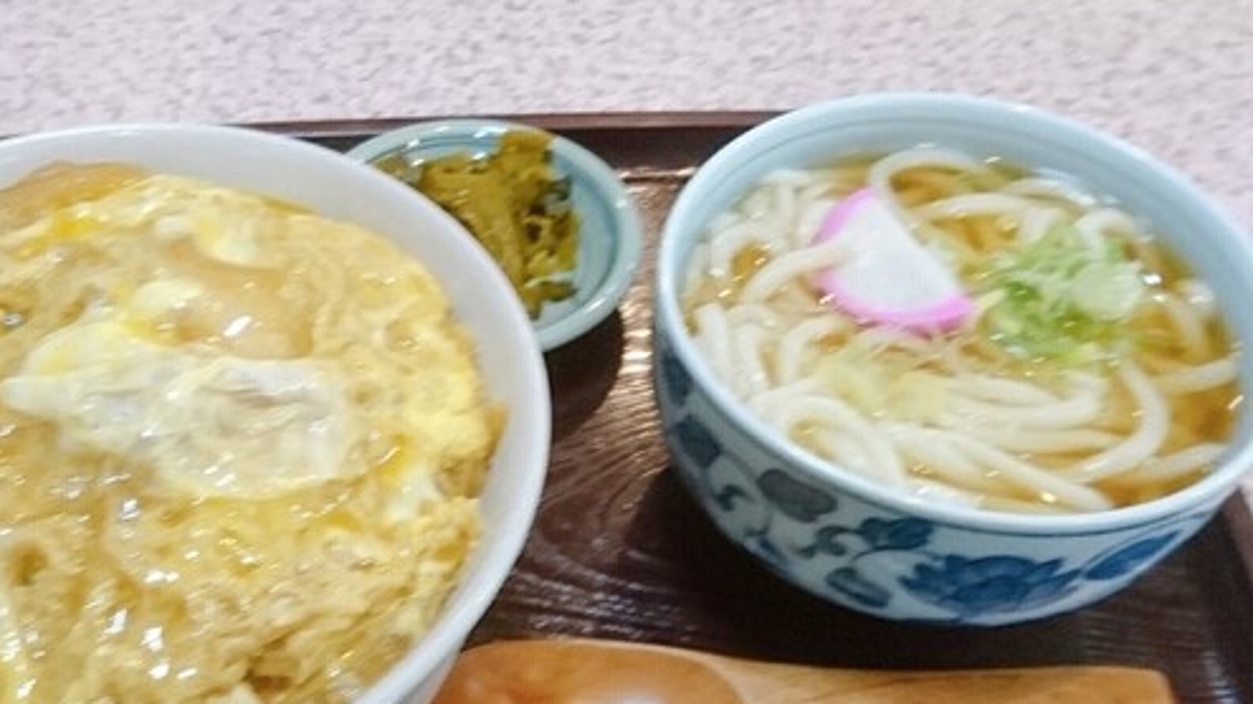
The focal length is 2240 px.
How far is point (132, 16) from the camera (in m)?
0.74
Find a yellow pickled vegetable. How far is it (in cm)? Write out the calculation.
Pixel: (507, 208)
Edge pixels: (444, 155), (573, 287)
Apparent size = sqrt((573 - 444)^2 + (287 - 155)^2) = 185 px
Real size ≈ 5.2 cm
Depth = focal length * real size / apparent size = 2240 * 5.2 / 185 = 63.0 cm
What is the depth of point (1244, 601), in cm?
53.5
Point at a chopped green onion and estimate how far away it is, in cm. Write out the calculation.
Pixel: (1061, 300)
Edge pixels: (980, 307), (1145, 287)
Apparent size = sqrt((1145 - 980)^2 + (307 - 287)^2) = 166 px
Real size ≈ 4.0 cm
Depth = focal length * real size / apparent size = 2240 * 4.0 / 166 = 54.0 cm
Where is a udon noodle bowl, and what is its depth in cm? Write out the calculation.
Pixel: (993, 376)
Edge pixels: (694, 269), (1236, 401)
Apparent size = sqrt((1236 - 694)^2 + (401 - 269)^2) = 558 px
Real size ≈ 13.6 cm
Depth = focal length * real size / apparent size = 2240 * 13.6 / 558 = 54.6 cm
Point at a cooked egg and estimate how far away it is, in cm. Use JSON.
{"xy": [77, 492], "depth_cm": 47.3}
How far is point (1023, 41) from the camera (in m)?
0.71
